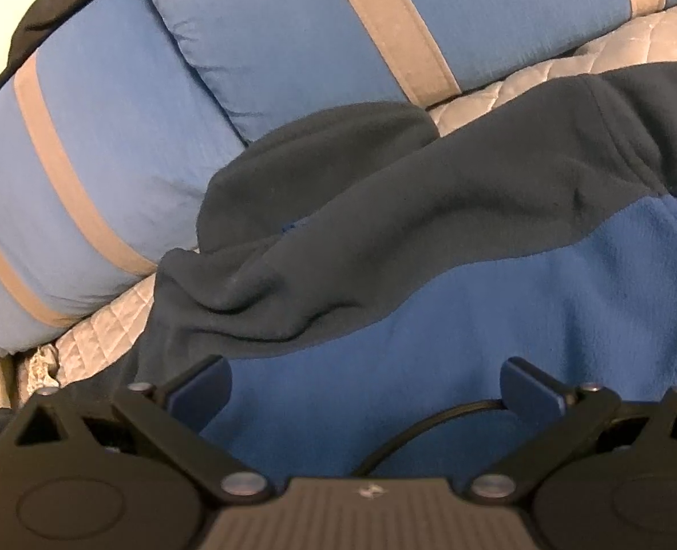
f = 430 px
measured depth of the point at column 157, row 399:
91 mm
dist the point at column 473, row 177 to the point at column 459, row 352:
92 mm
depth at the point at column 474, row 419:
170 mm
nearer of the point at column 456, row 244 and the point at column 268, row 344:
The point at column 456, row 244
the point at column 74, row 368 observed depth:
495 mm
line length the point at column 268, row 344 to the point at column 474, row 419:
136 mm
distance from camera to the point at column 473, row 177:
213 mm
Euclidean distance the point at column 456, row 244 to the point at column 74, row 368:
530 mm
